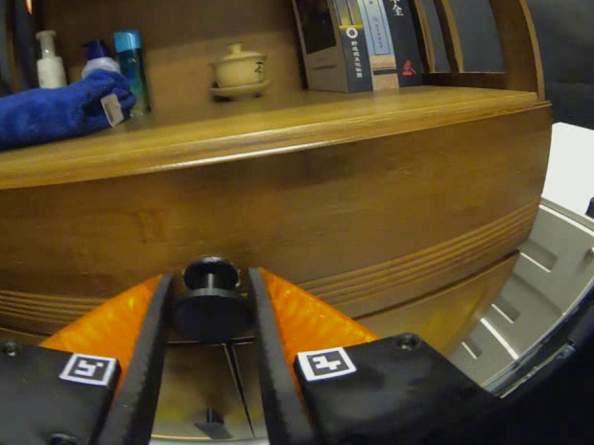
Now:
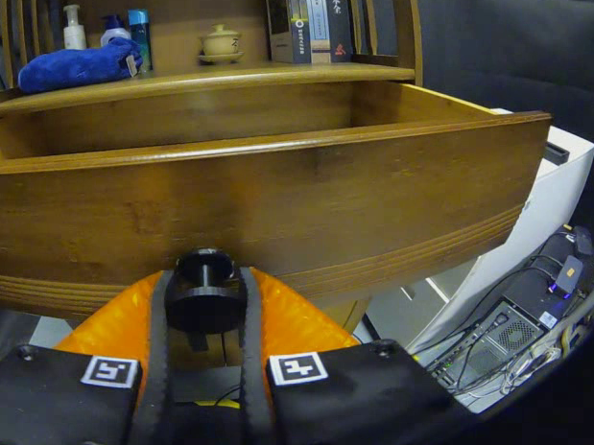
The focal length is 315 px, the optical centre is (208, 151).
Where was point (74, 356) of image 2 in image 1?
on the gripper
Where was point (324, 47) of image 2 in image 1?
[389, 65]
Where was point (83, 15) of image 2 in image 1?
[61, 43]
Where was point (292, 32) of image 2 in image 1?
[341, 45]
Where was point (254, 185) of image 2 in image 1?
moved
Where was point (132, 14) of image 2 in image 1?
[120, 38]
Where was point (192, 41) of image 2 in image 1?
[201, 69]
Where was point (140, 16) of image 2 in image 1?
[129, 40]
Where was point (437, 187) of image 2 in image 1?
moved
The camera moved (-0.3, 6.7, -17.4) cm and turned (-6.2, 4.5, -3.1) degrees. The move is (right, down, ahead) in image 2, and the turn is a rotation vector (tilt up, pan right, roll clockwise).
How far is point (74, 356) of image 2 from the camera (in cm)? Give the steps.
In image 1: it moves with the camera, so can't triangulate
Estimated depth: about 6.5 cm
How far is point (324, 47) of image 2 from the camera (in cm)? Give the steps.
In image 1: (389, 65)
Lens distortion: too large to triangulate
Estimated depth: about 50.9 cm
